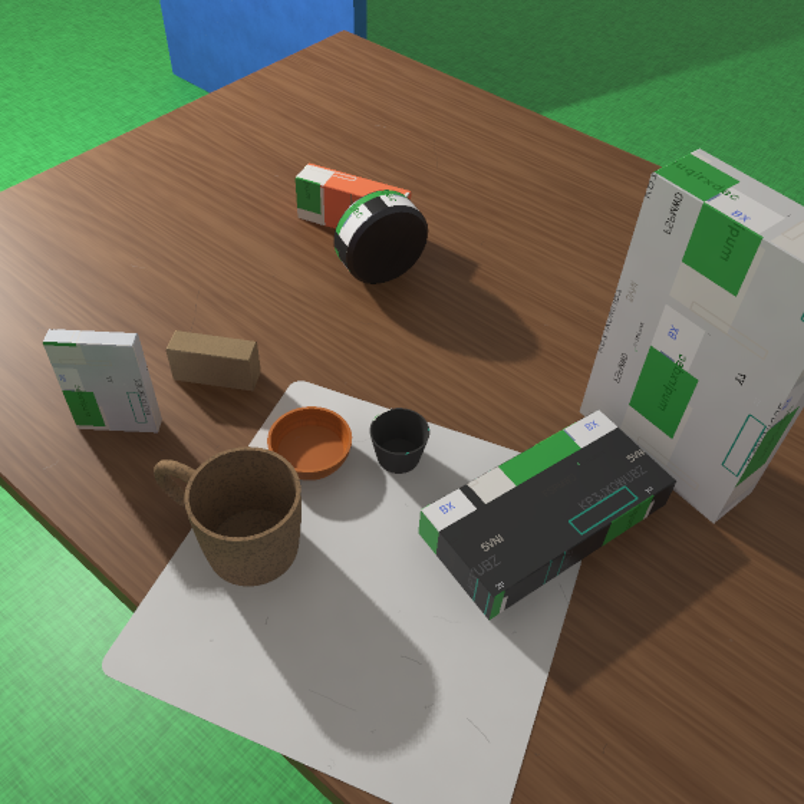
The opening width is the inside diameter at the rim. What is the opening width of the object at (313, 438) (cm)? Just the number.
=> 6
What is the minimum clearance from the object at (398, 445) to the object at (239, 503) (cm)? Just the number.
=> 7
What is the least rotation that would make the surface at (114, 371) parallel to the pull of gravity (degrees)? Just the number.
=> 0
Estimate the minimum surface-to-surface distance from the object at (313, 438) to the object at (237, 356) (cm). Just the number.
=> 5
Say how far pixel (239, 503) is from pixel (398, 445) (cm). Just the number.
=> 13
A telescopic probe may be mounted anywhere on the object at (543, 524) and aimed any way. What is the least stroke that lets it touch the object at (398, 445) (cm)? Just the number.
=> 4
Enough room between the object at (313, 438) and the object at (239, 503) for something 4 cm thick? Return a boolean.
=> False
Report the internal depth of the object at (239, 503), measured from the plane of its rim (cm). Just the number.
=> 6
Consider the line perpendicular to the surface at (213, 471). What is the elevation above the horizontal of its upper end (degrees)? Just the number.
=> 2
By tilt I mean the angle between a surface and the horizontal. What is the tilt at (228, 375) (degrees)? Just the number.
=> 90
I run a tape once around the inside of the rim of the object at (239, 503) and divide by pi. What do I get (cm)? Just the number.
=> 7
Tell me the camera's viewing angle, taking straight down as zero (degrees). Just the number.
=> 41
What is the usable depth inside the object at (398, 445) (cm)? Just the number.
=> 3
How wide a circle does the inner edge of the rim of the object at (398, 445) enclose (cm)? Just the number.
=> 4
